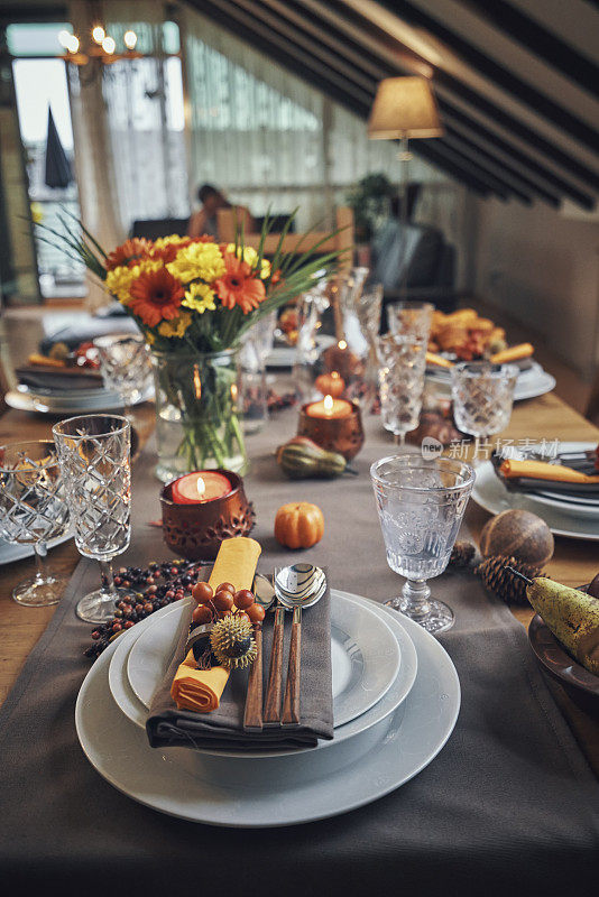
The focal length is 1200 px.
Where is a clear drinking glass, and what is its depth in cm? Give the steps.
Pixel: (97, 497)
Edges: (94, 414), (103, 620)
Size in pixels = sqrt((103 - 94)^2 + (620 - 414)^2) = 206 px
Real size: about 21.8 cm
Distance from the camera = focal length * real size / size in pixels = 1200 * 21.8 / 206 = 127.0 cm
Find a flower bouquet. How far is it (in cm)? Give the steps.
Pixel: (196, 327)
Edges: (194, 240), (203, 469)
Size in pixels = sqrt((203 - 194)^2 + (469 - 240)^2) = 229 px
Real size: about 30.5 cm
Distance from the camera = focal length * real size / size in pixels = 1200 * 30.5 / 229 = 159.8 cm
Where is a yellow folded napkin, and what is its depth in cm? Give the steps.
Pixel: (215, 677)
Edges: (191, 709), (242, 536)
Size in pixels = sqrt((242 - 191)^2 + (709 - 536)^2) = 180 px
Real size: about 15.2 cm
Distance from the camera = focal length * real size / size in pixels = 1200 * 15.2 / 180 = 101.3 cm
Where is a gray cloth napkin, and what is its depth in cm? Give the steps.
Pixel: (236, 692)
Edges: (148, 737), (330, 663)
Size in pixels = sqrt((330 - 148)^2 + (737 - 663)^2) = 196 px
Real size: about 16.1 cm
Distance from the camera = focal length * real size / size in pixels = 1200 * 16.1 / 196 = 98.6 cm
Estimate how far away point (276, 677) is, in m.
1.027
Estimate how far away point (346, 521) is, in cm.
151.4
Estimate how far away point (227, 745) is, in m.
0.982
